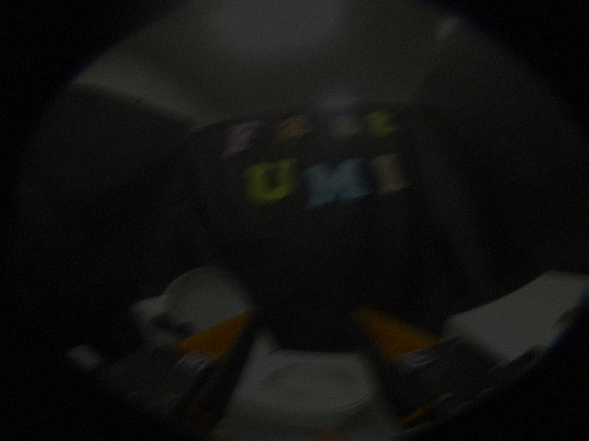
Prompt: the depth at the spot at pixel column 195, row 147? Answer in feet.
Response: The depth is 4.7 ft.

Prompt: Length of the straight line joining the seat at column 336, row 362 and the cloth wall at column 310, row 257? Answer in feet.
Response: Looks like 2.5 ft.

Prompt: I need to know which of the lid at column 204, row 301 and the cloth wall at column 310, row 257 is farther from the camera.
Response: The cloth wall is the farther one.

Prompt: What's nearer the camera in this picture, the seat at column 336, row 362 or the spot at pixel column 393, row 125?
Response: The seat at column 336, row 362 is closer to the camera.

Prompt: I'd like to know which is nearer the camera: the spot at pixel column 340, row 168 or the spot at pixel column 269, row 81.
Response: The spot at pixel column 340, row 168 is nearer the lens.

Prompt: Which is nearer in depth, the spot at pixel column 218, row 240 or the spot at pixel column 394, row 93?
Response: the spot at pixel column 218, row 240

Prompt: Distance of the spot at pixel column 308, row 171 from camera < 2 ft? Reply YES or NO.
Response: NO

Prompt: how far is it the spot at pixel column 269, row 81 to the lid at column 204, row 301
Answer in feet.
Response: Best guess: 9.5 ft.

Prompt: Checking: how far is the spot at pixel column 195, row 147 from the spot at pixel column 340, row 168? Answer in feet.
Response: Around 3.9 ft, point to point.

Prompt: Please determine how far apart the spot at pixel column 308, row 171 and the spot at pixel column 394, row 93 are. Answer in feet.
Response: Roughly 7.3 ft.

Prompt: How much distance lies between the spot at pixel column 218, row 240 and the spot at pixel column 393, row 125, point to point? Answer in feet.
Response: Somewhere around 5.4 ft.

